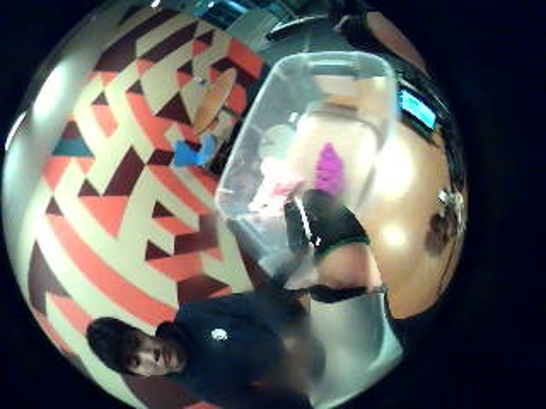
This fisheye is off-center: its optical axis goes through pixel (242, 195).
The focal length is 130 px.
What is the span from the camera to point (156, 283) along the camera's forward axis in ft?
2.660

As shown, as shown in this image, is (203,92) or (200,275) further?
(203,92)

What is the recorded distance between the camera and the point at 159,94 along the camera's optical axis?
4.663 ft

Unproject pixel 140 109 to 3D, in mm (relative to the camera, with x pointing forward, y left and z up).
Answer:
(1371, 1453, 1238)

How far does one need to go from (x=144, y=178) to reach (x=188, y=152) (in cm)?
67.7

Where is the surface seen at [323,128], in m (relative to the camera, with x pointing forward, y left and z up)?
(0.316, -0.232, 0.193)

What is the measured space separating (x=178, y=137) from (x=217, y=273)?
6.597 ft

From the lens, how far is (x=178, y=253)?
3.831 feet

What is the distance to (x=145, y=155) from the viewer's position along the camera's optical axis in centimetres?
153.1

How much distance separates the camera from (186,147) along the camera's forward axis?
169.3 cm

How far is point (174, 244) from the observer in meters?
1.214

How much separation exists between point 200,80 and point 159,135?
1.087 metres

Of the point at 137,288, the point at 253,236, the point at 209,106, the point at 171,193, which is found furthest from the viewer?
the point at 171,193

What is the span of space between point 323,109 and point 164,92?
7.216 feet

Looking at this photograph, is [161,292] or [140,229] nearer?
[161,292]

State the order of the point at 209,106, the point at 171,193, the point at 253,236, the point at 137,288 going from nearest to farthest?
the point at 253,236 → the point at 137,288 → the point at 209,106 → the point at 171,193

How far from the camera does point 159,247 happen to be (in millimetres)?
1084

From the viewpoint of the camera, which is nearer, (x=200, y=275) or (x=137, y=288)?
(x=137, y=288)

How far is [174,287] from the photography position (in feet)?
2.884

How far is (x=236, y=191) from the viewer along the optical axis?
14.32 inches

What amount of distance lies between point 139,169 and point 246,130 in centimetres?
173.8

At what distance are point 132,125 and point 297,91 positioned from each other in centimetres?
213.3

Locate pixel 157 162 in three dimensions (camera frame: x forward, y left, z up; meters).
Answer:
(1.649, 1.192, 0.469)
